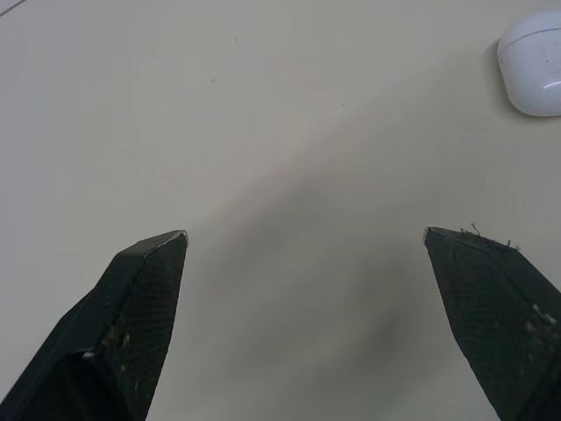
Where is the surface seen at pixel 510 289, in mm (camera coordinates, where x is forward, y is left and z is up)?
(65, -43, -15)

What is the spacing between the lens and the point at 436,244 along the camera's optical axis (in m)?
0.09

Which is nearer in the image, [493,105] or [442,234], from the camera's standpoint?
[442,234]

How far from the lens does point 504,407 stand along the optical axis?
0.07 meters

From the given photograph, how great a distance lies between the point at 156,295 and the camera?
7.5 cm

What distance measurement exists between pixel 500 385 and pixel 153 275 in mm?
75

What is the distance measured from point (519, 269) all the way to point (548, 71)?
102mm

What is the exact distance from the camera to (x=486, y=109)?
0.478 feet

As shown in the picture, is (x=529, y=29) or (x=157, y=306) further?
(x=529, y=29)

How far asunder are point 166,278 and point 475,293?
7.1 centimetres

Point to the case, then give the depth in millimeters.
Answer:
[533,61], 130 millimeters

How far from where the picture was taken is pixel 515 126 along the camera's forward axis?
14.2cm

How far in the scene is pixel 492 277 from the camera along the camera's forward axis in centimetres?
7.0

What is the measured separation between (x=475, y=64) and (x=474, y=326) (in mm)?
125

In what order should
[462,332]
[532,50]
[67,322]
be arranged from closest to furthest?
[67,322]
[462,332]
[532,50]

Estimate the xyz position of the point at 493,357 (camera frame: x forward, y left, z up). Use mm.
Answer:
(70, -43, -30)

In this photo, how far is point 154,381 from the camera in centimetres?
7.3

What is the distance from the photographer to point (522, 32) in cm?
13.6
